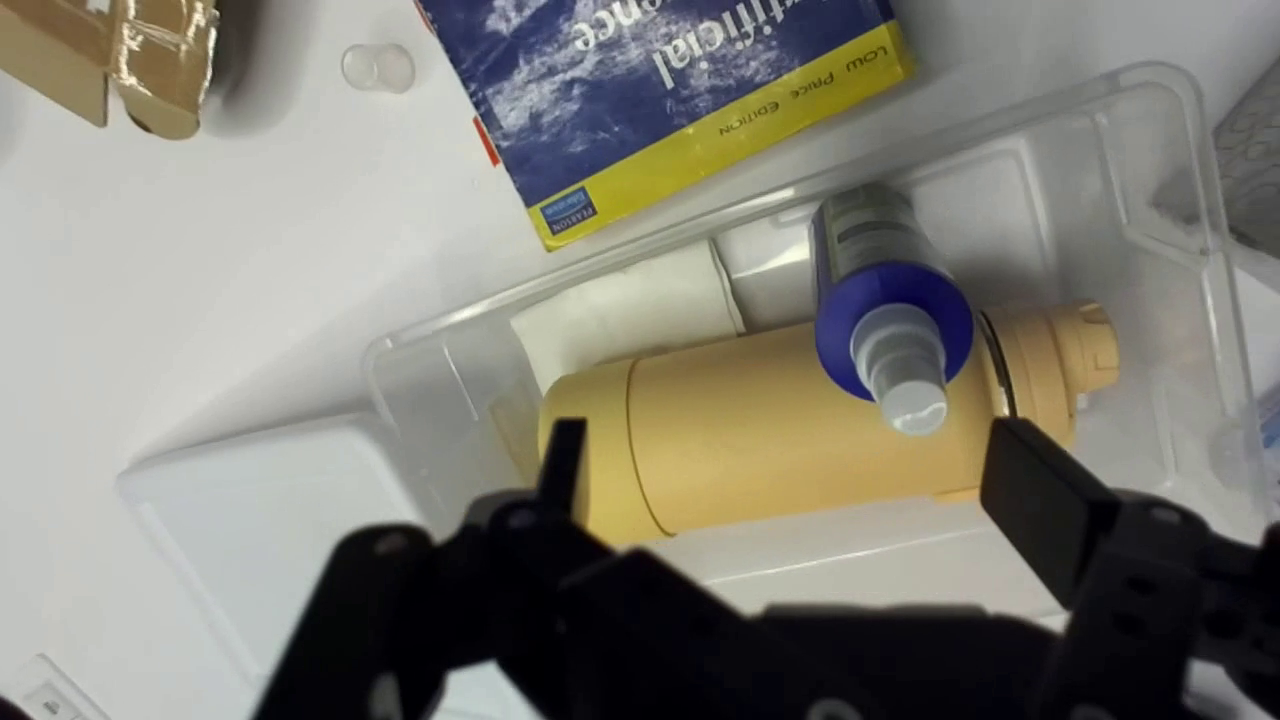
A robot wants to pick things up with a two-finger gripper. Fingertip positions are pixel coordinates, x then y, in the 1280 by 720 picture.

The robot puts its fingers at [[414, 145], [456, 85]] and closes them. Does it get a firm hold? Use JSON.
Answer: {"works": false, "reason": "misses"}

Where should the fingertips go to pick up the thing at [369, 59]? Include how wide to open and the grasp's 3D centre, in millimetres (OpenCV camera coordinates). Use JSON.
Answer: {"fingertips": [[379, 24], [388, 111]], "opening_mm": 42, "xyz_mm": [-136, -152, 381]}

